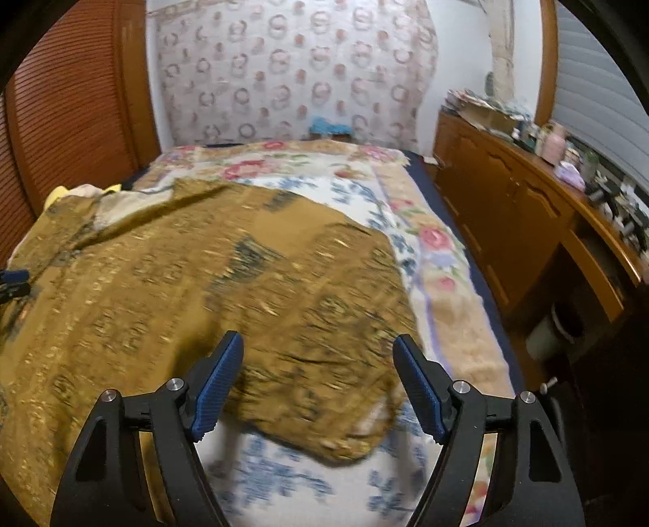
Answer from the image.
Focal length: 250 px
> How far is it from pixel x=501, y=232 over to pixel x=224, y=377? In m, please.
around 1.342 m
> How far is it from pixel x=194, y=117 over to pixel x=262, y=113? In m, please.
around 0.630 m
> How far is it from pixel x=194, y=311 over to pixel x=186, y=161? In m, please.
around 1.330 m
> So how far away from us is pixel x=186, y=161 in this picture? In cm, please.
around 114.0 cm
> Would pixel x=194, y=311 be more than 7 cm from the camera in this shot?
yep
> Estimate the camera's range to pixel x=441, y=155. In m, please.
around 1.673 m
